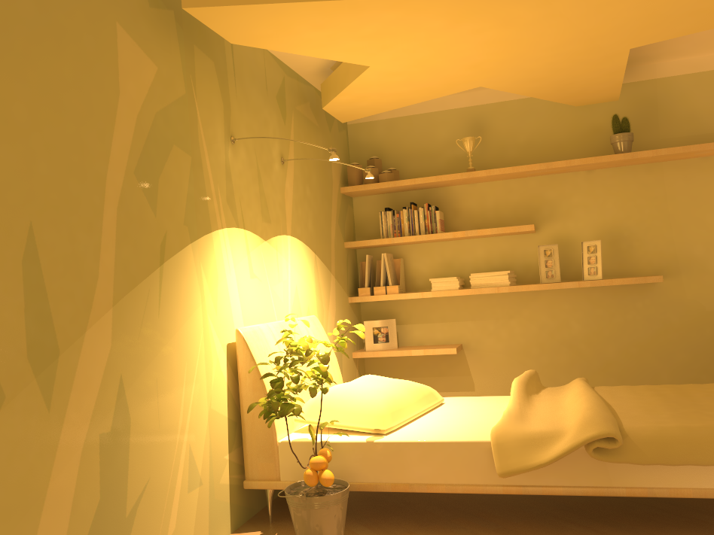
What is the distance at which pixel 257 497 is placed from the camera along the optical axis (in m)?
3.17

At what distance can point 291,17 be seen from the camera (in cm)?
273

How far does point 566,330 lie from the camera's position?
4.69 meters

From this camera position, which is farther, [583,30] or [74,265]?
[583,30]

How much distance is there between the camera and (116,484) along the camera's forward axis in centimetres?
219

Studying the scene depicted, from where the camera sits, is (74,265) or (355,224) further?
(355,224)

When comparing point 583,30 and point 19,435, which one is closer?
point 19,435

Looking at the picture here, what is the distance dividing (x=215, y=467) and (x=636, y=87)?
3.69m

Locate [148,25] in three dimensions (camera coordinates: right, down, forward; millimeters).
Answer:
(-812, -943, 2607)

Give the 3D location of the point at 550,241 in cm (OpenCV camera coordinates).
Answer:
(136, -19, 472)

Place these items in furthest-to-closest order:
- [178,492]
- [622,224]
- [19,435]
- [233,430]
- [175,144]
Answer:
[622,224] → [233,430] → [175,144] → [178,492] → [19,435]

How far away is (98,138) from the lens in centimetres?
225

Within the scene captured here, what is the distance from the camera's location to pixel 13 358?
1.82 metres

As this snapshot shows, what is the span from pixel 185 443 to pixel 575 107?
352 cm

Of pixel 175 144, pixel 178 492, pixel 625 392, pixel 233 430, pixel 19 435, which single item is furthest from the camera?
pixel 625 392

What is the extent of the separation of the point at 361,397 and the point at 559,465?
3.03 ft

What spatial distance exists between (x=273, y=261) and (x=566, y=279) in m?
2.22

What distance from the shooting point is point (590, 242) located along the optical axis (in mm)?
4481

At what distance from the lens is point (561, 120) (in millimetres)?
4711

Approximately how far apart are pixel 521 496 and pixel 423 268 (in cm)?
214

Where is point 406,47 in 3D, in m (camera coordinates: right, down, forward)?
(0.23, -1.04, 3.17)

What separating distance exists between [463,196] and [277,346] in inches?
86.9

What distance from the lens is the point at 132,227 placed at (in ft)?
7.85
